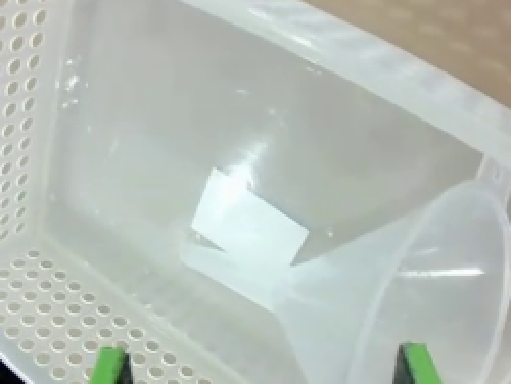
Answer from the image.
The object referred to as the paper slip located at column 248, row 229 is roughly five centimetres long.
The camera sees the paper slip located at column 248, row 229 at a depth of twenty-three centimetres.
